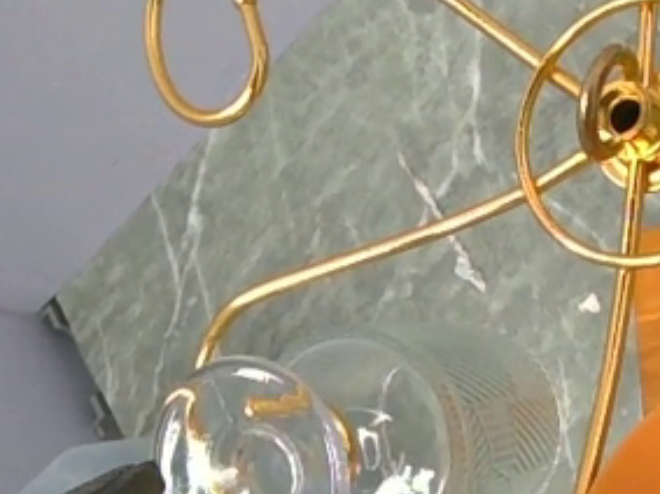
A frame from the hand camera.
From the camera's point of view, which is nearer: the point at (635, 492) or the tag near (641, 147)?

I can't tell, because I don't see any tag.

